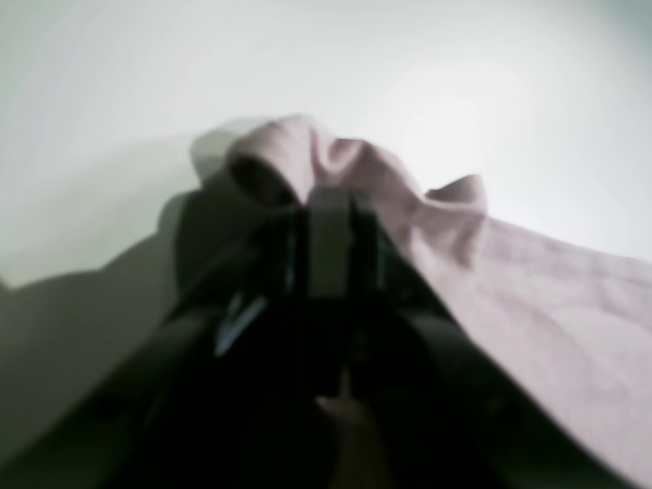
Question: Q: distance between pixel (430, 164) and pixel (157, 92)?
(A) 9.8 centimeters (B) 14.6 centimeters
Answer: A

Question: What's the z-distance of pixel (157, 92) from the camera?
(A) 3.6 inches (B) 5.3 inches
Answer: B

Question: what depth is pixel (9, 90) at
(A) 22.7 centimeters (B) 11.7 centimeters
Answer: B

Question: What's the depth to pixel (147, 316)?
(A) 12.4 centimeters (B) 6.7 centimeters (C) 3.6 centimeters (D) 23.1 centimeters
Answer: A

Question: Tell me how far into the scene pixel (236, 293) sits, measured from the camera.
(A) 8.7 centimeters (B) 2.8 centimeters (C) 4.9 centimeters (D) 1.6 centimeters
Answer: A

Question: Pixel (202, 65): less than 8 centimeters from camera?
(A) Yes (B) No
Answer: B

